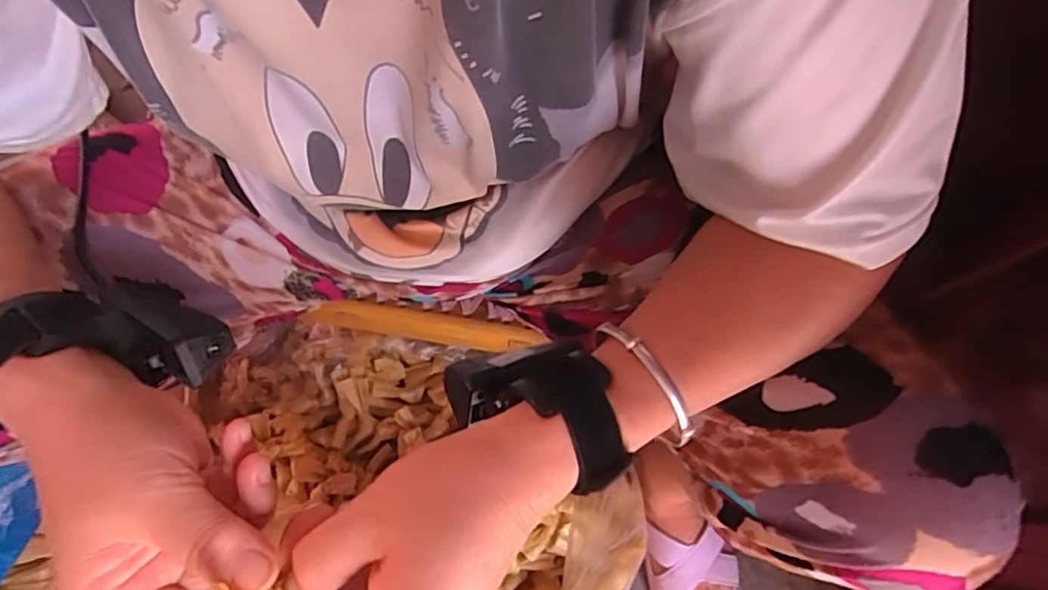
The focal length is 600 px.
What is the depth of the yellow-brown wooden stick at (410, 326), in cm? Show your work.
Endpoints: (314, 308), (538, 344)
Physical span ≈ 21.2 cm
Span in the image = √((538 − 314)² + (344 − 308)²) = 227 px
Depth = focal length × physical span / span in the image = 600 × 21.2 / 227 = 56.0 cm
